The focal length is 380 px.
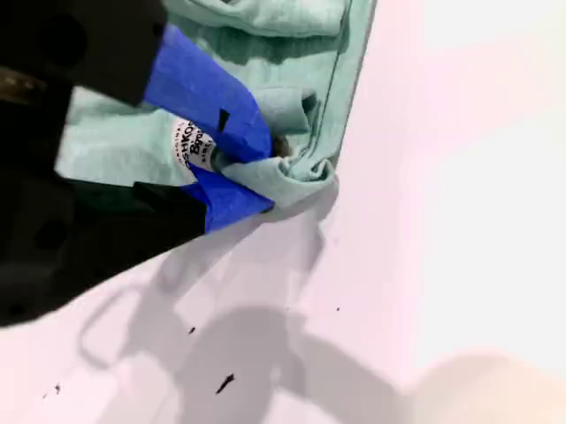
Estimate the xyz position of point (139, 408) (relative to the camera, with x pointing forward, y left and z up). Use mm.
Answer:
(129, 54, -74)

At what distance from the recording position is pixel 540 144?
3.38 inches

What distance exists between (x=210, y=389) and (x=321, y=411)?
0.037 m

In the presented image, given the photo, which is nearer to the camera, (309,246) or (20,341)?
(309,246)

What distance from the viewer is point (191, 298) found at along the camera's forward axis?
125 millimetres

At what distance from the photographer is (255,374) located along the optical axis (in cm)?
11.1

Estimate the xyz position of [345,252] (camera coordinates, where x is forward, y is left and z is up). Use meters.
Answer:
(0.103, -0.012, -0.014)

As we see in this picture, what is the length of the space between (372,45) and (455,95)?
1.14 inches

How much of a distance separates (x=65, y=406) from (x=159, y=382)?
0.049 metres

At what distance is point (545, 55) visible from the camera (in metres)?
0.088

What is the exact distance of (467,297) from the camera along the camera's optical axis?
8.8cm

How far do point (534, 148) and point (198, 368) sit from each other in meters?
0.114

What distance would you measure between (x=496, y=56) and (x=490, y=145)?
0.024 m

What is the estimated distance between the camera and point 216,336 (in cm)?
11.9

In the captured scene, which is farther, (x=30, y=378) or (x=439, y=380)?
(x=30, y=378)

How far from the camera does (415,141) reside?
3.85 inches

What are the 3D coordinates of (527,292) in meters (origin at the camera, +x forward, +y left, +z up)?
(0.084, -0.048, -0.021)

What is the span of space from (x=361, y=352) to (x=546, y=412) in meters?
0.040

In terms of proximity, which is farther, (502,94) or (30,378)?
(30,378)

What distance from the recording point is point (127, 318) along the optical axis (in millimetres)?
137

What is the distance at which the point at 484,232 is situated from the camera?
88 millimetres
